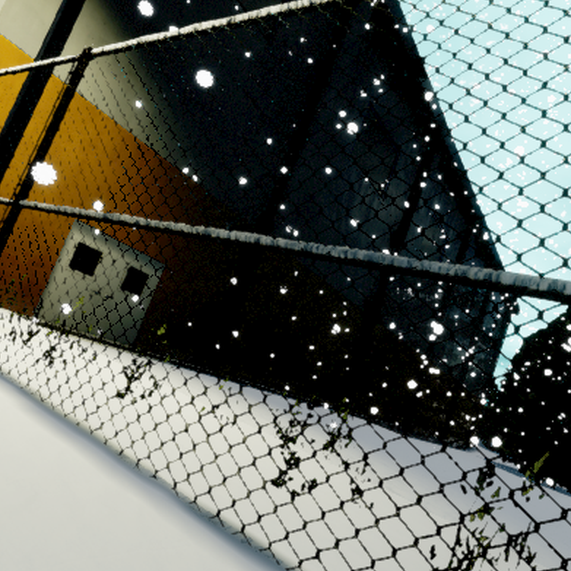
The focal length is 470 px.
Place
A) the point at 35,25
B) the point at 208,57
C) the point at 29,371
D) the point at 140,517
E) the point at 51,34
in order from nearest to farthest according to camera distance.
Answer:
the point at 140,517, the point at 29,371, the point at 51,34, the point at 35,25, the point at 208,57

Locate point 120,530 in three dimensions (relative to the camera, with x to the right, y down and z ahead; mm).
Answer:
(-606, 913, 1688)

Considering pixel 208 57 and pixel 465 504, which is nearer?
pixel 465 504

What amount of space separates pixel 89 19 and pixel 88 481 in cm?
1148

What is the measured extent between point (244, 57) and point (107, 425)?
540 inches

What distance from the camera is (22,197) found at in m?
4.38

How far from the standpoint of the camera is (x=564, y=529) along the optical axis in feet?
26.1

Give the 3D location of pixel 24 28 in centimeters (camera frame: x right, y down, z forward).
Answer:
(-520, -509, 978)

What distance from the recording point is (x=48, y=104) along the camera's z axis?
1036cm

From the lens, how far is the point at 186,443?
345cm

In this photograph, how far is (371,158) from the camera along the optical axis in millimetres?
21629

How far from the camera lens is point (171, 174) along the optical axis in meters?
13.1

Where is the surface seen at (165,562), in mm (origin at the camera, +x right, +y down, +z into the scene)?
(-414, 973, 1584)

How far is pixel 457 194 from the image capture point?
29.9m

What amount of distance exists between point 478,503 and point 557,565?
2770 mm

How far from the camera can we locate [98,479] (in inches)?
83.7

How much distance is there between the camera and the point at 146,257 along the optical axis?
13.1 m

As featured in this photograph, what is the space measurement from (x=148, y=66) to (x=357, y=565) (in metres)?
12.5

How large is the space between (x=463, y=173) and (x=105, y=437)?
2476 millimetres

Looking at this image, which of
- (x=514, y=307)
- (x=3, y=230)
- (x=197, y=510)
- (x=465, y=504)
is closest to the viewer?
(x=197, y=510)

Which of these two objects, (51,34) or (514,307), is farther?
(514,307)

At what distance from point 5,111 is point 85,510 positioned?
10.3 metres

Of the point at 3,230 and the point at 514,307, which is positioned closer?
the point at 3,230
